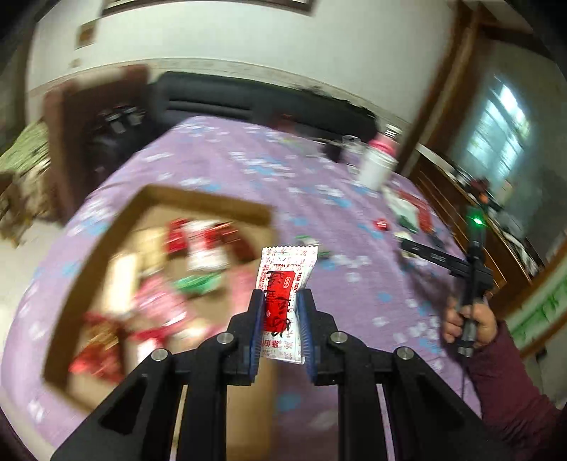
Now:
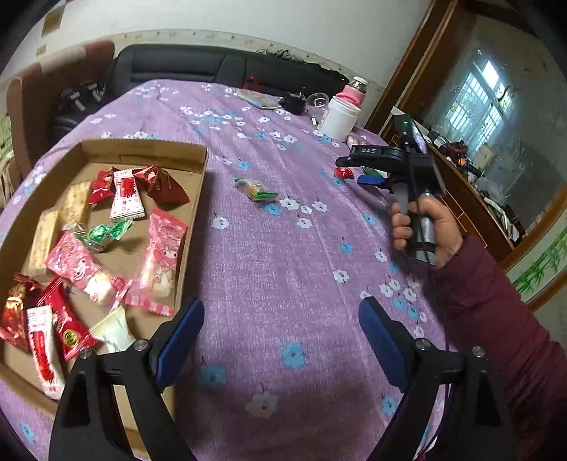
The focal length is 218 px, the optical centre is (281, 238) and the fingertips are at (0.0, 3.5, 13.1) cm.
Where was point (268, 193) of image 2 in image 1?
[325, 251]
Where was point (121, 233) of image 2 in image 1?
[212, 285]
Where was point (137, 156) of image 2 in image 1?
[203, 207]
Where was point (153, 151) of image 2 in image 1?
[220, 205]
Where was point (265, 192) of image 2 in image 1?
[323, 250]
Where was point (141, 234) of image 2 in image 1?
[222, 284]
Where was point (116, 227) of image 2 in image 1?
[205, 279]
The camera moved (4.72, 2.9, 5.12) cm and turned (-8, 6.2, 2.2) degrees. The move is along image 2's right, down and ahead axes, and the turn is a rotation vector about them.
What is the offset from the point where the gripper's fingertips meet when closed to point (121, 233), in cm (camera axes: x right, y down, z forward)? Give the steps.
Match in image 1: (212, 285)
Lens distortion: too large to triangulate
Estimated depth ≈ 15.4 cm
Right of the camera ≈ -14.1 cm
Down from the camera ≈ -0.5 cm
From the fingertips = (right, down, depth) - fingertips = (-14.1, -0.5, 15.4) - (0.0, 3.5, 13.1) = (-14.1, -4.0, 2.3) cm
Between the fingers? no
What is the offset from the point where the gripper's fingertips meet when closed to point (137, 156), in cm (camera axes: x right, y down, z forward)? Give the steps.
Match in image 1: (203, 207)
Lens distortion: too large to triangulate
Estimated depth ≈ 23.1 cm
Right of the camera ≈ -19.3 cm
Down from the camera ≈ -11.0 cm
From the fingertips = (right, down, depth) - fingertips = (-19.3, -11.0, 23.1) - (0.0, 3.5, 13.1) = (-19.3, -14.5, 10.0) cm
Between the fingers? no
